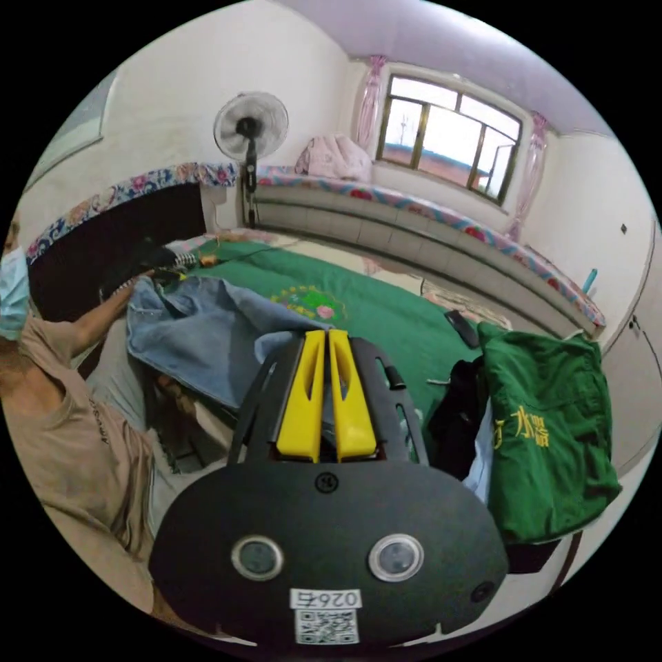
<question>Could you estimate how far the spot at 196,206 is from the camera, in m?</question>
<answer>1.327 m</answer>
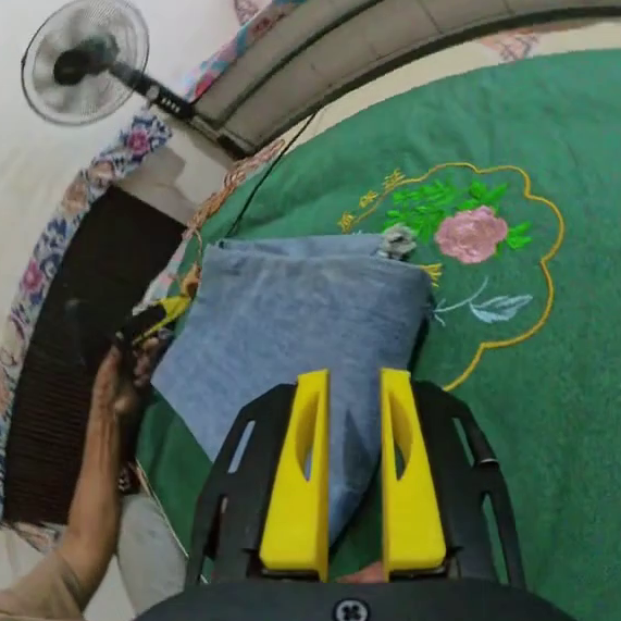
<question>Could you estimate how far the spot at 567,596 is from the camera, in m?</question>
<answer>0.094 m</answer>
